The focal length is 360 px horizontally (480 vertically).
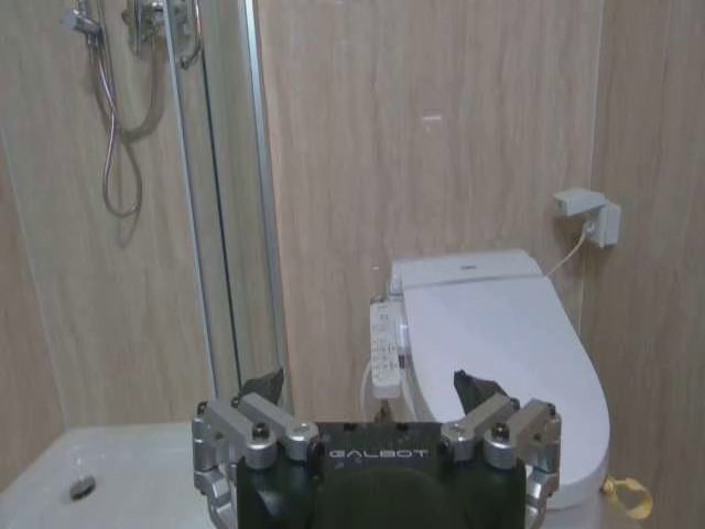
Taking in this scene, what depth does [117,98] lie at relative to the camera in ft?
3.818

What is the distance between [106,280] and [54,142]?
372 mm

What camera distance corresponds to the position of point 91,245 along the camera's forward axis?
123.6cm

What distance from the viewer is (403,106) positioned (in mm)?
1153

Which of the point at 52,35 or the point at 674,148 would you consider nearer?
the point at 674,148

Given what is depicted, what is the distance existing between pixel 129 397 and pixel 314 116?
3.315 ft

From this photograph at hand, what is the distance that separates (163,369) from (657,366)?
5.091ft

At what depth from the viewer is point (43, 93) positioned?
1.157m

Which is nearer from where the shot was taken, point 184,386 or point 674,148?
point 674,148

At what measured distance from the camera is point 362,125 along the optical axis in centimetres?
116.2

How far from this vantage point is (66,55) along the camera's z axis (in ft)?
3.737

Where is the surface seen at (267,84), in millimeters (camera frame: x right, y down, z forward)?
(-283, -440, 1149)

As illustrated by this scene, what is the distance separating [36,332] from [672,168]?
197.1 centimetres

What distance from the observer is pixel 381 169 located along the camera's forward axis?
1.183 m

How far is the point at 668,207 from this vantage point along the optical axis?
0.900 metres

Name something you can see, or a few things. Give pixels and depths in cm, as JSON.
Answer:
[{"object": "lid", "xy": [507, 343], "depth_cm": 79.9}]

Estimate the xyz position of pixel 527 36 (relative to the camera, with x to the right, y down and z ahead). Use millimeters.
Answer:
(548, -548, 1129)
